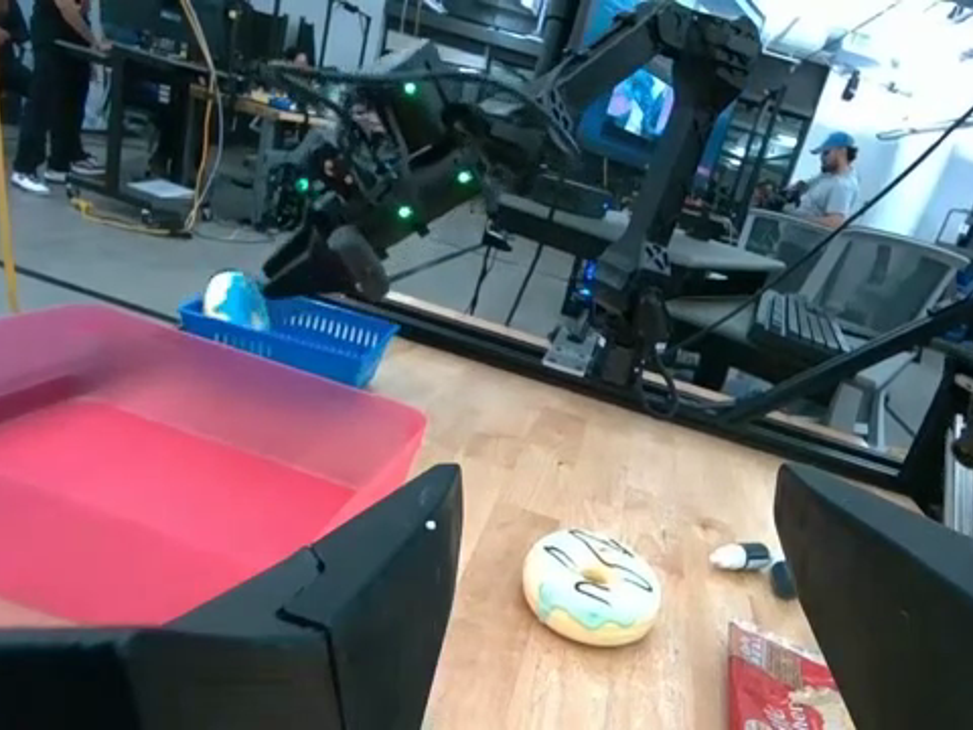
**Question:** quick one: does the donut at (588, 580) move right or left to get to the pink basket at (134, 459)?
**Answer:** Left

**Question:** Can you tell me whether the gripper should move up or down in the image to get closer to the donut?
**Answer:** Down

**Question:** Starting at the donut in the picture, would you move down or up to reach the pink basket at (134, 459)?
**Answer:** Up

